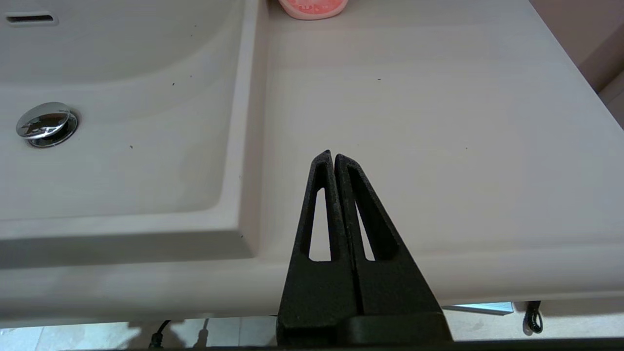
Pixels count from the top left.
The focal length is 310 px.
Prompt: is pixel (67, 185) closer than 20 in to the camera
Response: yes

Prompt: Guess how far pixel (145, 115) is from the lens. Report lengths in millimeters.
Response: The depth is 401 mm.

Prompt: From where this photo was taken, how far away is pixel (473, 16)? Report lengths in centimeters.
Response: The camera is 40.9 cm from pixel (473, 16).

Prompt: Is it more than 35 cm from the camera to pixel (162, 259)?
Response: no

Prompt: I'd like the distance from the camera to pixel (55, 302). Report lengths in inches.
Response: Close to 9.1 in.

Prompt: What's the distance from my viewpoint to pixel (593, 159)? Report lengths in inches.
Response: Depth: 11.4 in.

